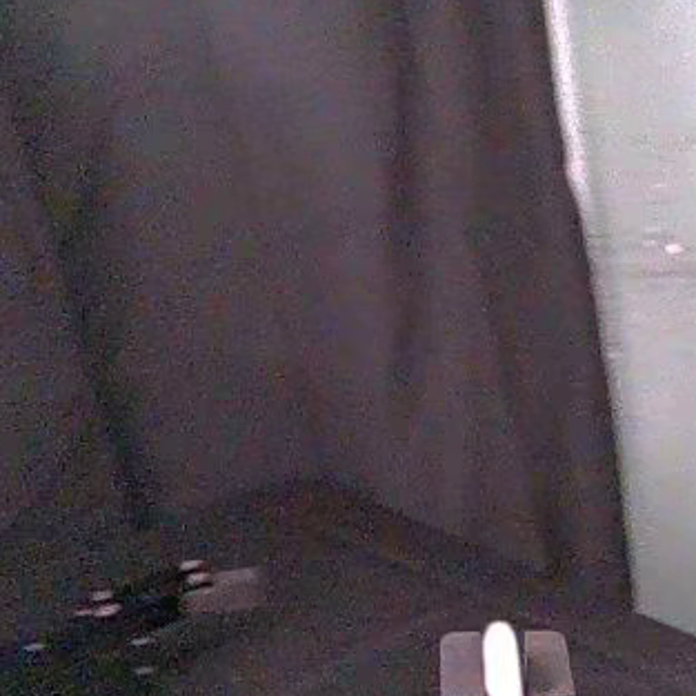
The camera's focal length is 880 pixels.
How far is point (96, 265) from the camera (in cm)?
77.9
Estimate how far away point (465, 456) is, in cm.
93.6
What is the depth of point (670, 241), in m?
0.833
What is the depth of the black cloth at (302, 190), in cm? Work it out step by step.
Real size ≈ 47.6 cm
Edge pixels: (56, 233), (560, 145)
Apparent size = √((560 - 56)² + (233 - 145)²) = 512 px
Distance from the camera = focal length · real size / apparent size = 880 · 47.6 / 512 = 81.8 cm
